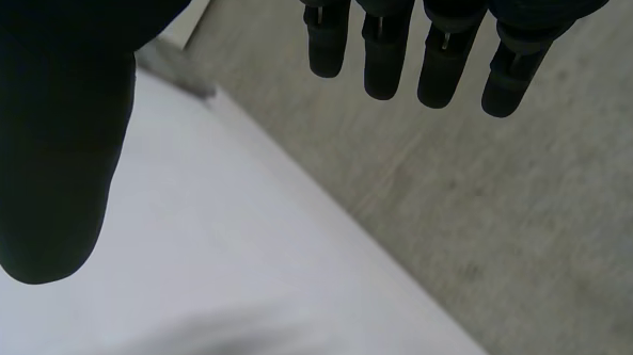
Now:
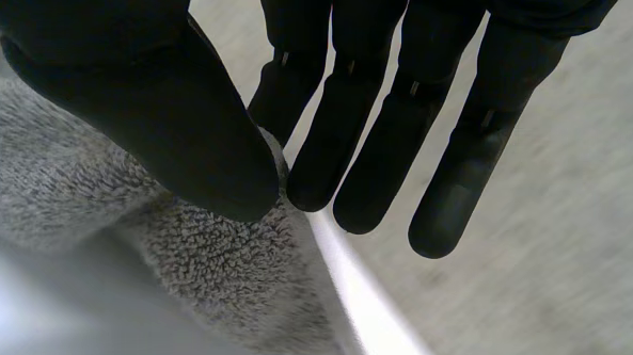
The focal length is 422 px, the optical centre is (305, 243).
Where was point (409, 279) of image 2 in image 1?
[449, 276]
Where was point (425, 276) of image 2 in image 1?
[463, 270]
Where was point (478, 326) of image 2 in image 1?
[520, 311]
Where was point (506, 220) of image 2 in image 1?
[530, 210]
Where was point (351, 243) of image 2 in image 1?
[392, 251]
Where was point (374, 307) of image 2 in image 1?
[419, 303]
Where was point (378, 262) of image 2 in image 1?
[419, 265]
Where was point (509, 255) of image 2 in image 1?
[538, 241]
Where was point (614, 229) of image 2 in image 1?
out of view
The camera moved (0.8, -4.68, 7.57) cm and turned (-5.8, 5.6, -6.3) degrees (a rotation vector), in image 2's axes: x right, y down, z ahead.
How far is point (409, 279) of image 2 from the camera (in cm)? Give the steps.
Match in image 1: (449, 276)
Lens distortion: small
Without the rotation = (449, 276) rotated by (5.8, -5.6, 6.3) degrees = (402, 246)
Parallax in y = 246 - 279 = -33 px
Pixels from centre = 246 - 243 = 3 px
Depth = (focal length · move down - pixels from centre · move ahead) / parallax = (422 · (-4.68) - 3 · 7.57) / (-33) = (-1974.96 - 22.71) / (-33) = -1997.67 / (-33) = 60.5 cm
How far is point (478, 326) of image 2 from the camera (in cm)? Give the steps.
Match in image 1: (520, 311)
Lens distortion: small
Without the rotation = (520, 311) rotated by (5.8, -5.6, 6.3) degrees = (462, 285)
Parallax in y = 285 - 326 = -41 px
Pixels from centre = 285 - 243 = 42 px
Depth = (focal length · move down - pixels from centre · move ahead) / parallax = (422 · (-4.68) - 42 · 7.57) / (-41) = (-1974.96 - 317.94) / (-41) = -2292.9 / (-41) = 55.9 cm
